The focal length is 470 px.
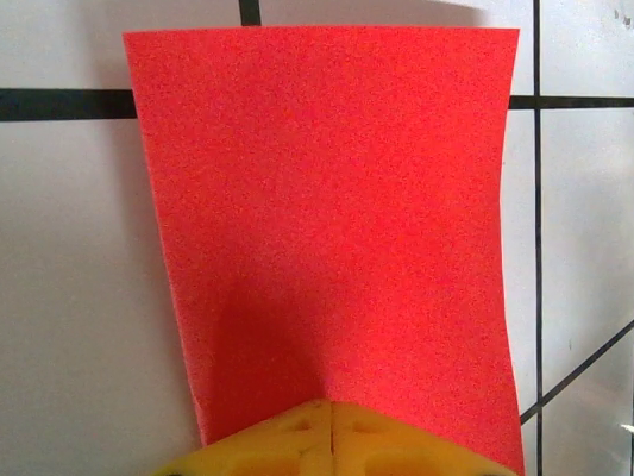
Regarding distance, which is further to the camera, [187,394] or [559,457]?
[559,457]

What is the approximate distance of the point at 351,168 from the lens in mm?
89

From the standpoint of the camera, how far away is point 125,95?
0.219ft

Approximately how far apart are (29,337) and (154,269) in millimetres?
18

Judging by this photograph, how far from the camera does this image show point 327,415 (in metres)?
0.082

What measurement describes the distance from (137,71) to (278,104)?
22 mm

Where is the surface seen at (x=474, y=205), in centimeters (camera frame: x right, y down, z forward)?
(3.9, -0.8, 11.6)

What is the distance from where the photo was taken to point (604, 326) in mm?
193

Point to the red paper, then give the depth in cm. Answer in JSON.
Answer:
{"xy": [321, 206], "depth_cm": 8.5}

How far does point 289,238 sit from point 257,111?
0.022 m

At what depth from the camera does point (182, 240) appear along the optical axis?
7.1 centimetres

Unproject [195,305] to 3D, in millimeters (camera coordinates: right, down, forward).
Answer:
(-19, 11, 74)

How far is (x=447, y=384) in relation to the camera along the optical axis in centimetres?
11.6

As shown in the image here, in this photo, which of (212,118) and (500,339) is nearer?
(212,118)

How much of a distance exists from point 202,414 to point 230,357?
0.010 metres

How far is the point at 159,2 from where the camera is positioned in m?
0.069

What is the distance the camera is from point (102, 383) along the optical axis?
67 millimetres

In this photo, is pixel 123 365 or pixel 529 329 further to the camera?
pixel 529 329
